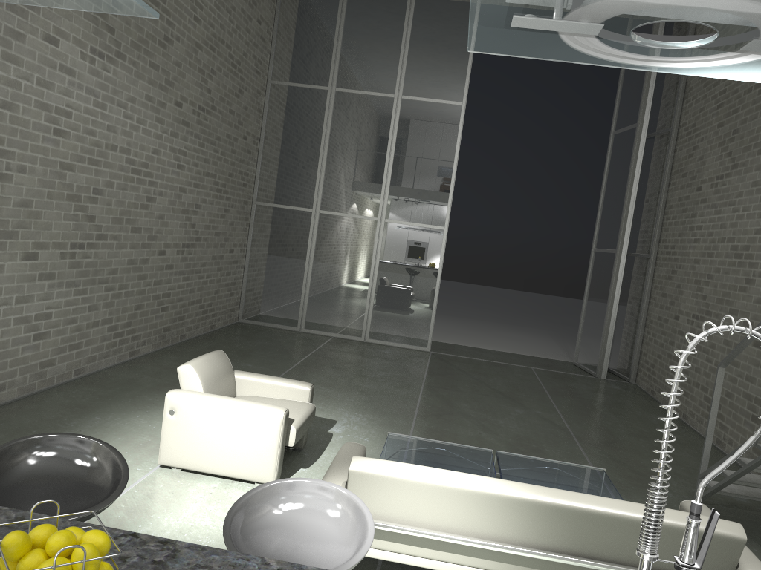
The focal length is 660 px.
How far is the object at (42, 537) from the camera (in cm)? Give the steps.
Opposite edges: (30, 531), (57, 531)
True size ≈ 5.3 cm
Size in pixels = 57 − 30 = 27 px
Distance = focal length × true size ÷ size in pixels = 660 × 5.3 ÷ 27 = 129.6 cm
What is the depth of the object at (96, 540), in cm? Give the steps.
Opposite edges: (84, 534), (110, 548)
True size ≈ 5.8 cm
Size in pixels = √((110 − 84)² + (548 − 534)²) = 30 px
Distance = focal length × true size ÷ size in pixels = 660 × 5.8 ÷ 30 = 127.6 cm
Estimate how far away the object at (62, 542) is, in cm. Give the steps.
Opposite edges: (45, 544), (77, 544)
True size ≈ 6.0 cm
Size in pixels = 77 − 45 = 32 px
Distance = focal length × true size ÷ size in pixels = 660 × 6.0 ÷ 32 = 123.8 cm
